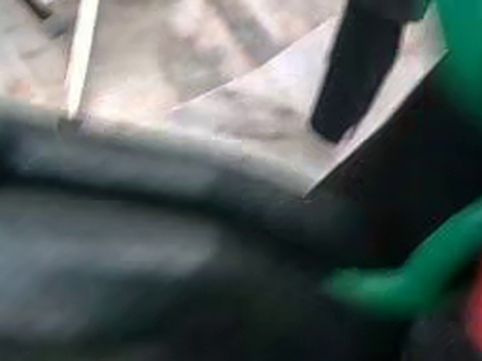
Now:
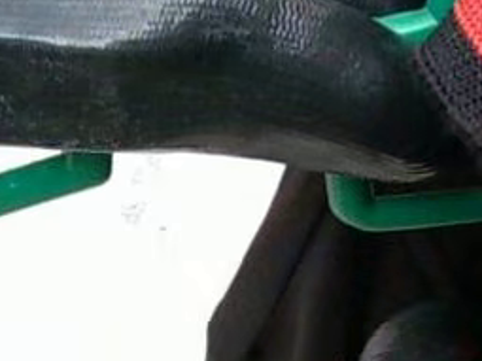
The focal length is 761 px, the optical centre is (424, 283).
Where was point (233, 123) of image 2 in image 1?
moved
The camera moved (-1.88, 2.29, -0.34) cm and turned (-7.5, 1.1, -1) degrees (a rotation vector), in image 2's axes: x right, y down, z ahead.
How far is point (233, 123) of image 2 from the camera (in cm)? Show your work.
Same point in image 1: it moved, so can't triangulate
Estimated depth ≈ 8.3 cm
